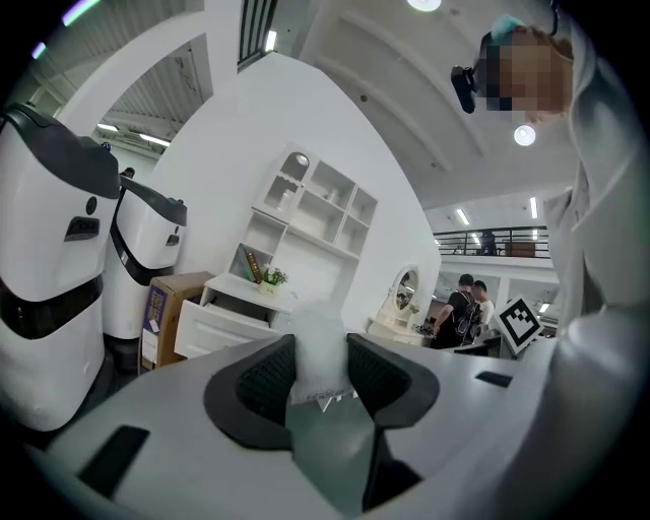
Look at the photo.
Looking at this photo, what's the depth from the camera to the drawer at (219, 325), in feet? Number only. 1.5
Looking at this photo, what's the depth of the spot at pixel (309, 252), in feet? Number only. 4.7
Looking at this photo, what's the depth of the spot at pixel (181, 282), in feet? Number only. 2.1
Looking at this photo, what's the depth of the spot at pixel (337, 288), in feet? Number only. 4.8
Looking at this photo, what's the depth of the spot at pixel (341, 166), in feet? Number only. 5.0
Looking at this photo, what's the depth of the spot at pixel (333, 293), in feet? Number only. 5.0
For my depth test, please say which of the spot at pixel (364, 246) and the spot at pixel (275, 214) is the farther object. spot at pixel (364, 246)
